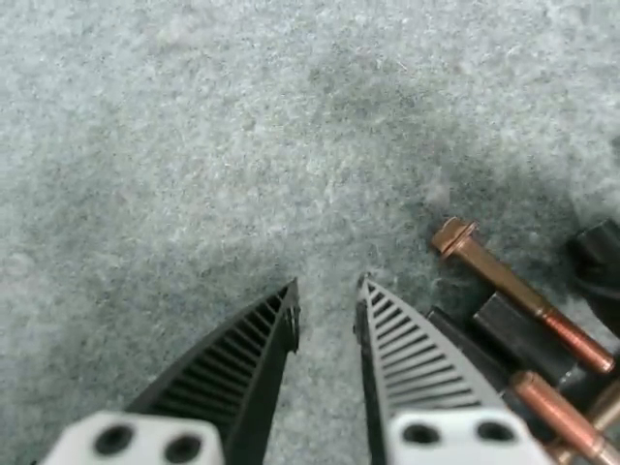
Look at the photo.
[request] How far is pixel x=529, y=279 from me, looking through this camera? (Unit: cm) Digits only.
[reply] 16.9
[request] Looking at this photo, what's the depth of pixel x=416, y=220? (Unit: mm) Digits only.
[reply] 183
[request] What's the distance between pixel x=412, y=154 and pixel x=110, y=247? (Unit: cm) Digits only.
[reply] 14.2
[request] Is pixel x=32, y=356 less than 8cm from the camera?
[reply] no
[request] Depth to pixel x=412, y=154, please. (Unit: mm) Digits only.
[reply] 194
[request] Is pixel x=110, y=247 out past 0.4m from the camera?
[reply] no
